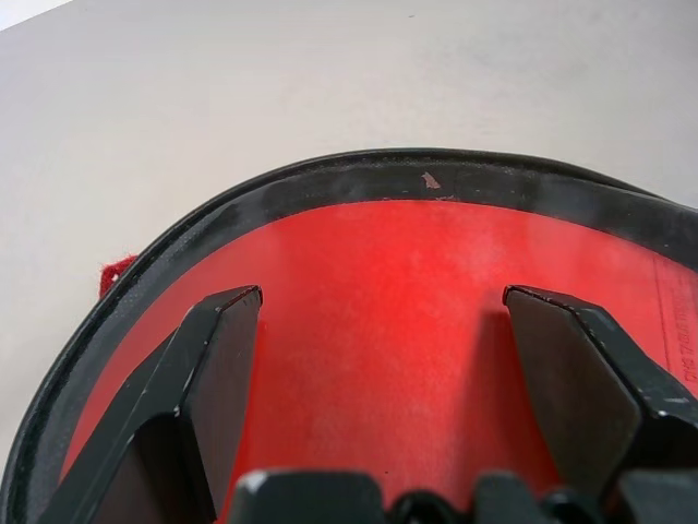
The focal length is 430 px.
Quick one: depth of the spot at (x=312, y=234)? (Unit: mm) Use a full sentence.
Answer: In this image, the depth of the spot at (x=312, y=234) is roughly 133 millimeters.
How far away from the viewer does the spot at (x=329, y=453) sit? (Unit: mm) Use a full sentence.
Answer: The spot at (x=329, y=453) lies at roughly 91 millimeters from the camera.
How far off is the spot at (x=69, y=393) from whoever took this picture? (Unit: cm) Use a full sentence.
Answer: From where the picture was taken, the spot at (x=69, y=393) is about 10.0 centimeters away.
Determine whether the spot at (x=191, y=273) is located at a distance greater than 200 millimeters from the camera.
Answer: No
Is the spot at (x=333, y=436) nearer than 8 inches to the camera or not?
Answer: Yes
